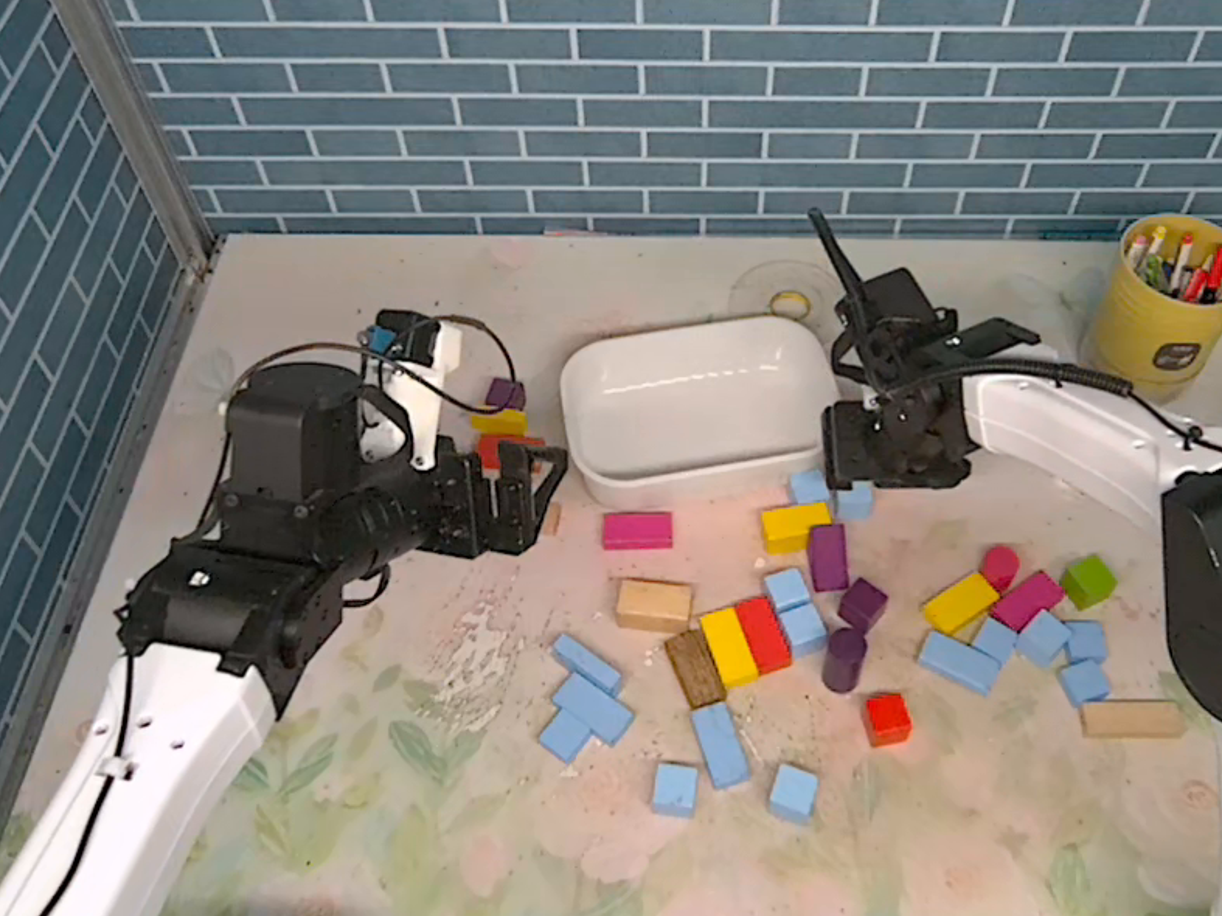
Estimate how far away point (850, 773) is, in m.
0.876
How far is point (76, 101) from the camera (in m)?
1.063
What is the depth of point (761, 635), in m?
0.931
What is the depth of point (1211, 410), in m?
1.107
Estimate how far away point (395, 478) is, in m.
0.665
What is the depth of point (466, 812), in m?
0.856
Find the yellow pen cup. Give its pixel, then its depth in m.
(1180, 280), 1.068 m
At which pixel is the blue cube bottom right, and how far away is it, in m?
(797, 794), 0.839 m
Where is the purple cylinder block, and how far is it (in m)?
(842, 666), 0.915 m
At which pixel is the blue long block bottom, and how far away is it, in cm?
(727, 758), 87.5 cm
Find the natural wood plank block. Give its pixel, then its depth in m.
(1107, 721), 0.897 m
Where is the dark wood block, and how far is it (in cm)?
(694, 666), 91.7 cm
